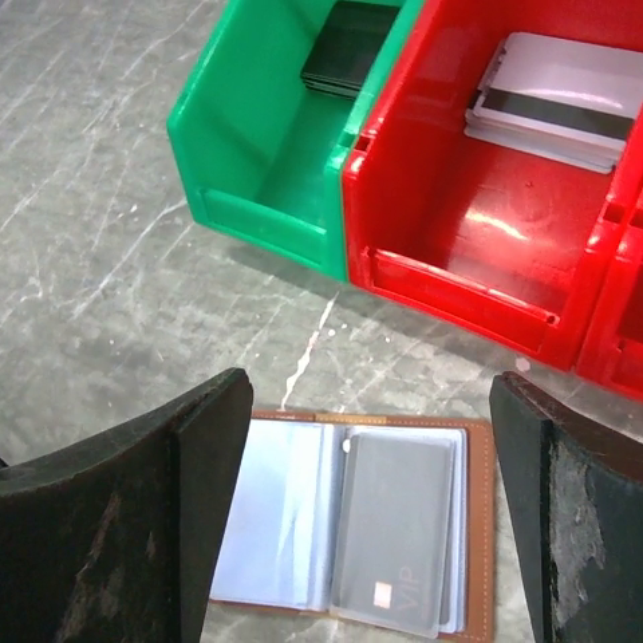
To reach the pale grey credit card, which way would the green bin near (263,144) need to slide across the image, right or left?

Right.

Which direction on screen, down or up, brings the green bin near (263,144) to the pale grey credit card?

Down.

